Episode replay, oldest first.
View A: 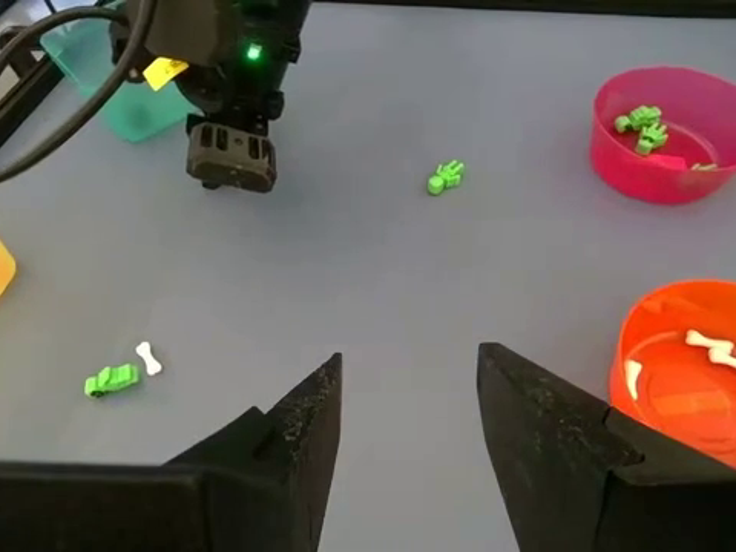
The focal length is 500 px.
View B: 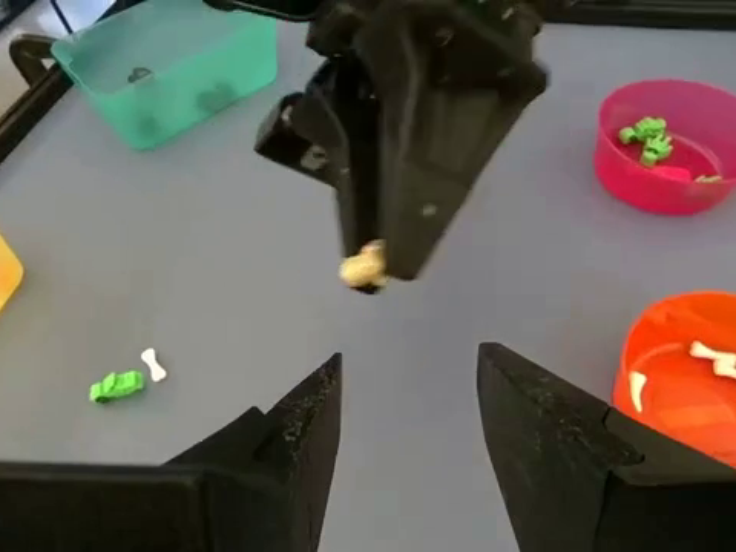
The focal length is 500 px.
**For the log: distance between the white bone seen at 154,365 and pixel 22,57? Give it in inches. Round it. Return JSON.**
{"estimate_in": 17}

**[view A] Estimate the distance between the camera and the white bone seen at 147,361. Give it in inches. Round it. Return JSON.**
{"estimate_in": 13}

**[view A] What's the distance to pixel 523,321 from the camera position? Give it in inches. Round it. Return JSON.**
{"estimate_in": 13}

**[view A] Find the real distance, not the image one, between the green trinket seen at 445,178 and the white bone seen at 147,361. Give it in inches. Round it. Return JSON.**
{"estimate_in": 10}

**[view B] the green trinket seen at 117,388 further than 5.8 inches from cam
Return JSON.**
{"estimate": true}

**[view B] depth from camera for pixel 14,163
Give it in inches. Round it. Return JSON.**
{"estimate_in": 18}

